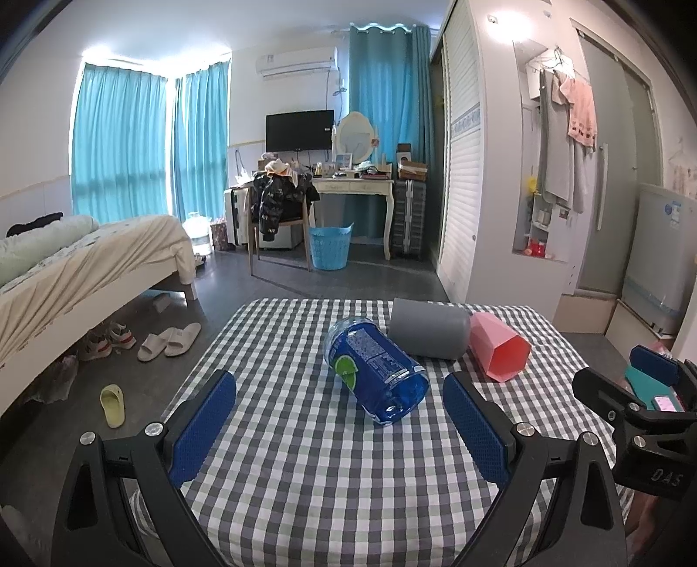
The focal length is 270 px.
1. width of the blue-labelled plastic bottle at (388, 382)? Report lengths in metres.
0.060 m.
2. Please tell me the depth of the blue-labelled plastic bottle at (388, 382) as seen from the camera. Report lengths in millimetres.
214 mm.
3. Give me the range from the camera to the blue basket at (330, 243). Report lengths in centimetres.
198.9 cm.
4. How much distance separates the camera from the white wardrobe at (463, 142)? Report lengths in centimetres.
127.4 cm.
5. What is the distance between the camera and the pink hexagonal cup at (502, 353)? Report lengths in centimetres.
26.6 cm.
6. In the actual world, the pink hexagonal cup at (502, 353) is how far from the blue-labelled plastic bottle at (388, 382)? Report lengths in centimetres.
15.8 cm.
